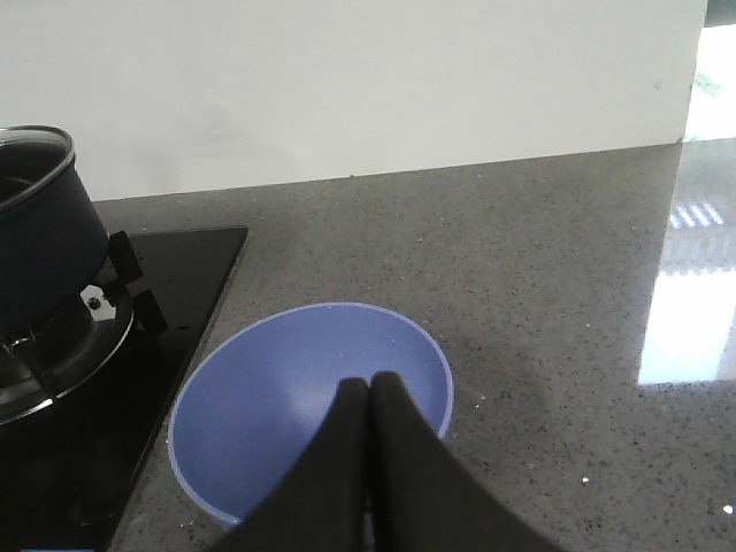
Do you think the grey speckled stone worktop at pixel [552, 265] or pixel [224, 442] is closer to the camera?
pixel [224, 442]

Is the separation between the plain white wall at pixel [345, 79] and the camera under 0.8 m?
Yes.

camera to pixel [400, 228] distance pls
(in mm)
556

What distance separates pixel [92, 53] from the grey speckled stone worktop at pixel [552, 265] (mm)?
510

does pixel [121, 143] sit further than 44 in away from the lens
No.

